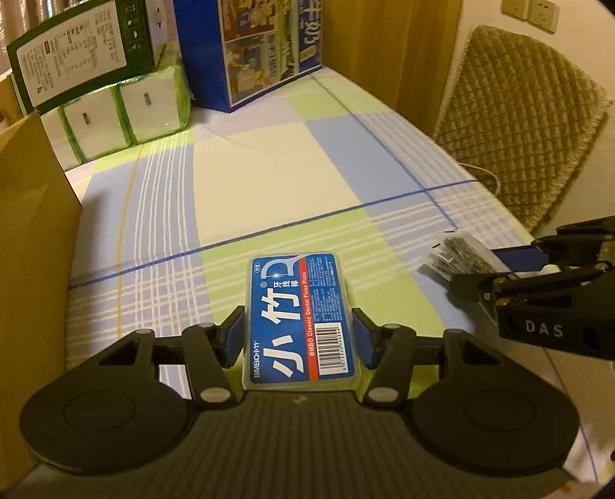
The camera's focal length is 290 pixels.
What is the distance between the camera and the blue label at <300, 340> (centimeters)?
13
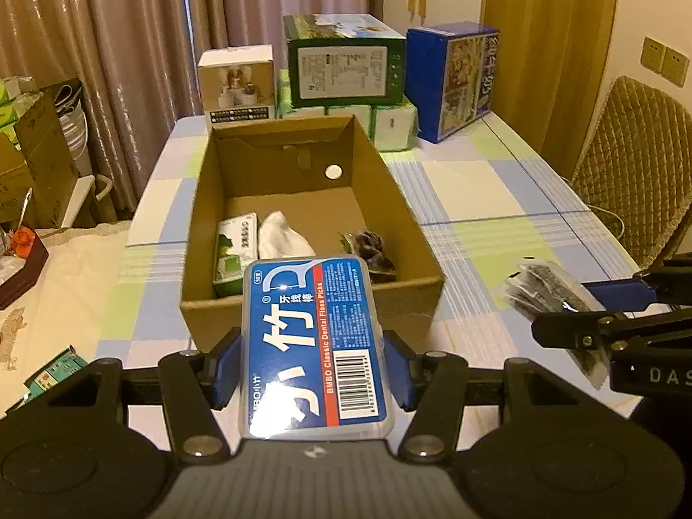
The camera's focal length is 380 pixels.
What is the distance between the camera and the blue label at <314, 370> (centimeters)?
13
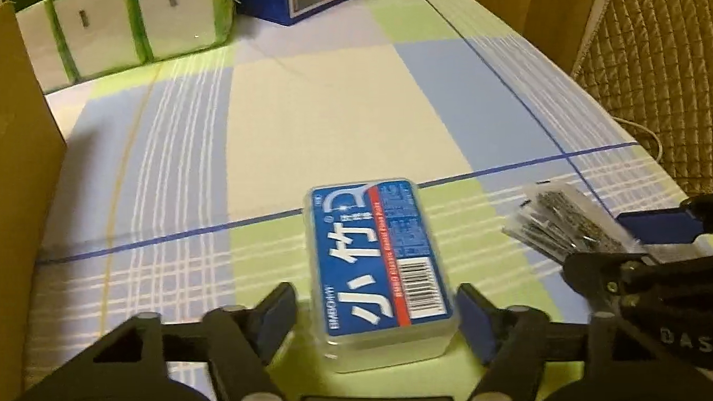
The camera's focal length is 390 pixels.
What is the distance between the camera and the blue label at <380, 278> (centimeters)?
14
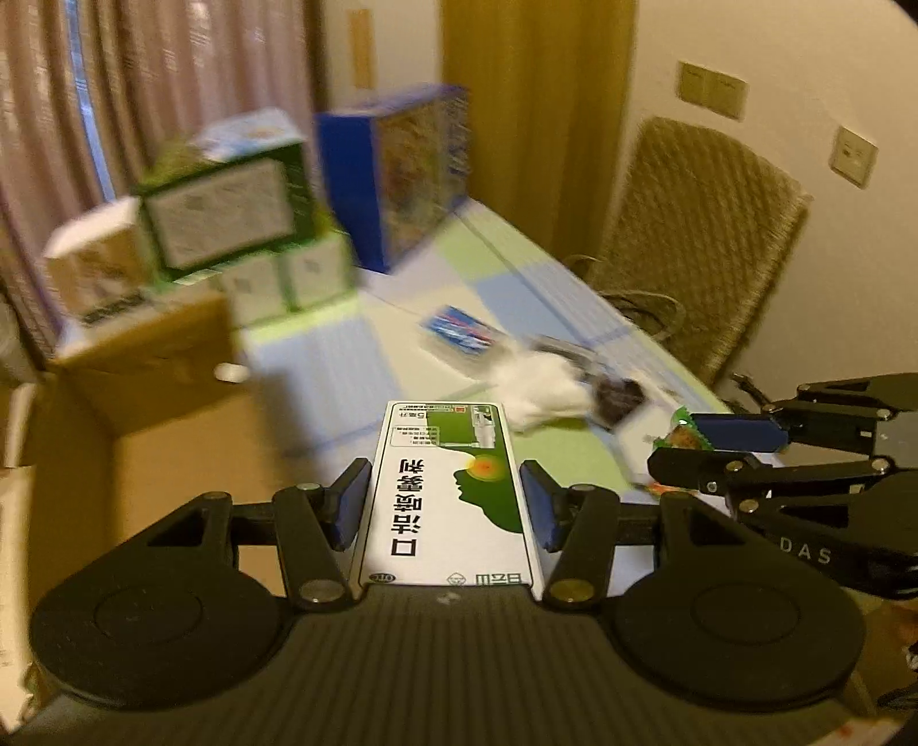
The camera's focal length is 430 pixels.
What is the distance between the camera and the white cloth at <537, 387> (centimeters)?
39
